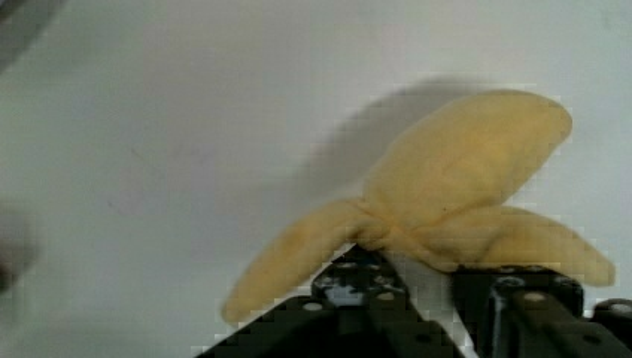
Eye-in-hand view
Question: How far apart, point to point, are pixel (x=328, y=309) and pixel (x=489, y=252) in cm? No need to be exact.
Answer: Roughly 7 cm.

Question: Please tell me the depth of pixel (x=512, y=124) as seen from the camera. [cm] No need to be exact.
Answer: Roughly 17 cm.

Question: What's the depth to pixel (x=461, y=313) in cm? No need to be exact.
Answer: Roughly 16 cm.

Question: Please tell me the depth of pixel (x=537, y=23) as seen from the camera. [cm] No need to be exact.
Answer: Roughly 18 cm.

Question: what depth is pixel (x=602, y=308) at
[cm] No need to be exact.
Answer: Roughly 11 cm.

